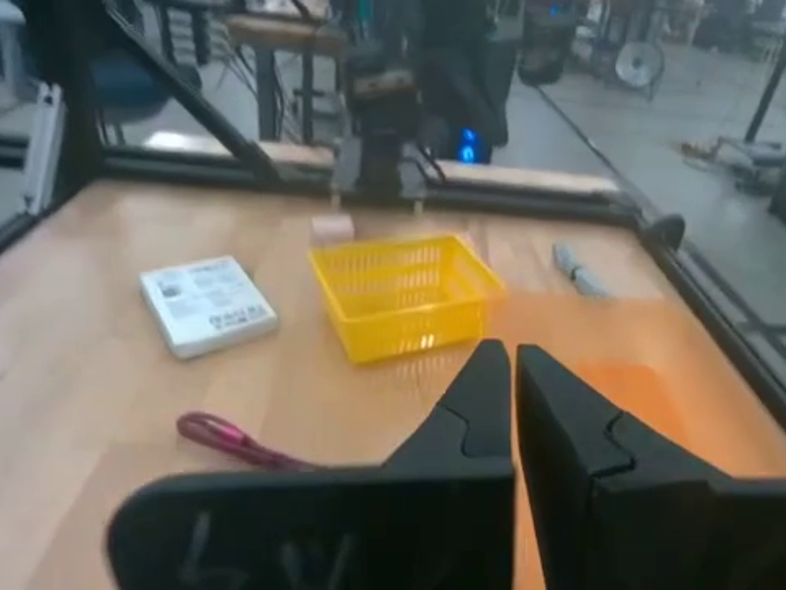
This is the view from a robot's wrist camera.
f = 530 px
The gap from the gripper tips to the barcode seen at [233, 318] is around 15.7 inches.
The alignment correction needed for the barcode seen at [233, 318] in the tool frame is 8.3 inches left and 4.8 inches down.
